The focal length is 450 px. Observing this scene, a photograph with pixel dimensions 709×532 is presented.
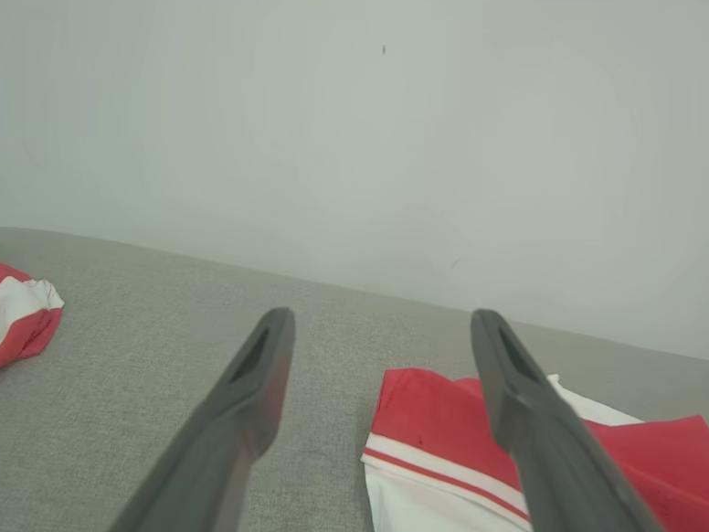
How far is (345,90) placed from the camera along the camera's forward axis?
23.28 inches

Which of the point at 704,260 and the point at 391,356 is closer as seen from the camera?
the point at 391,356

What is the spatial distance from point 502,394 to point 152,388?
24.9 centimetres

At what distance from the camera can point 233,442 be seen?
7.1cm

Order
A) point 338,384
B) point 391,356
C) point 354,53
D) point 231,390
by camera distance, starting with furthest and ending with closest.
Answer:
point 354,53, point 391,356, point 338,384, point 231,390

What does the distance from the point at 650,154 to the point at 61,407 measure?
762mm

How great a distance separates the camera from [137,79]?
1.877 feet

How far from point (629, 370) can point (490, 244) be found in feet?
0.924

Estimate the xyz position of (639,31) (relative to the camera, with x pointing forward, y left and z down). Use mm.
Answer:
(584, -371, -305)

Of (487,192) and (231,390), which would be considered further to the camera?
(487,192)

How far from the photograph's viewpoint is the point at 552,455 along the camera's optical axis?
0.069 meters

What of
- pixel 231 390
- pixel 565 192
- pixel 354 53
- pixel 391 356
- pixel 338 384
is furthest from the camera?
pixel 565 192

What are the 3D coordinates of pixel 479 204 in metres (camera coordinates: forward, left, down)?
(0.659, -0.184, -0.090)

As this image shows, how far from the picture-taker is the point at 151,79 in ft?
1.876

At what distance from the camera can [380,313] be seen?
43.9 cm

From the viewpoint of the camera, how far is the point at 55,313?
1.030ft

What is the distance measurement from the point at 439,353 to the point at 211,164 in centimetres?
40.9

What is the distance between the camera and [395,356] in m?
0.366

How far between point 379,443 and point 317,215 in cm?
43.2

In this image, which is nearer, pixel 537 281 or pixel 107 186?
pixel 107 186

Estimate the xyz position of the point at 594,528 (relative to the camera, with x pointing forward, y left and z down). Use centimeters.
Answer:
(5.8, -3.4, 3.7)

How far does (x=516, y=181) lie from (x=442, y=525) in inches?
20.92

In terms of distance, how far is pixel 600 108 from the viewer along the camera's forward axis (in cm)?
61.8
